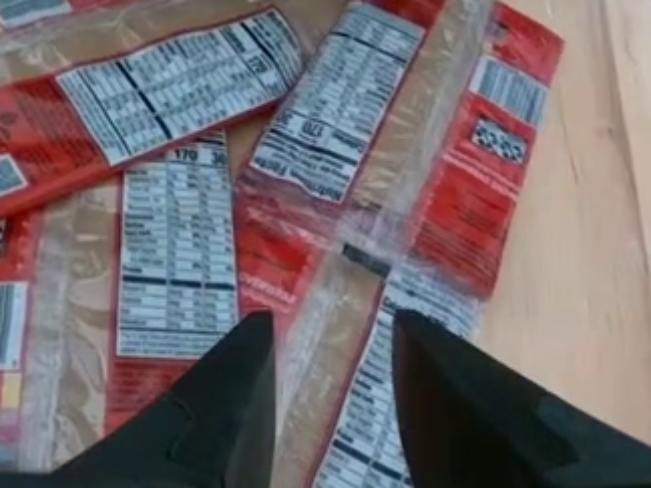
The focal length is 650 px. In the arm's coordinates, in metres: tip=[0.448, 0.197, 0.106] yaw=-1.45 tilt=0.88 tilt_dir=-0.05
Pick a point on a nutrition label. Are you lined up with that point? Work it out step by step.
Nutrition label: at (320, 131)
Going straight down, the gripper lands at: (240, 452)
Offset right in the picture ≈ 0.025 m
Offset up in the picture ≈ 0.117 m
Picture right, in the arm's axes = (cos(yaw), sin(yaw)) = (cos(-1.45), sin(-1.45)) = (0.121, -0.993)
Picture up, in the arm's axes = (-sin(yaw), cos(yaw)) = (0.993, 0.121)
Move = offset right × picture right + offset up × picture up = 0.025 × (0.121, -0.993) + 0.117 × (0.993, 0.121) = (0.119, -0.011) m
Target = tip + move = (0.448, 0.197) + (0.119, -0.011) = (0.567, 0.186) m
Length of the move = √(0.119² + (-0.011)²) = 0.120 m
Lined up (within 0.02 m)? 0.120 ≥ 0.02, so no
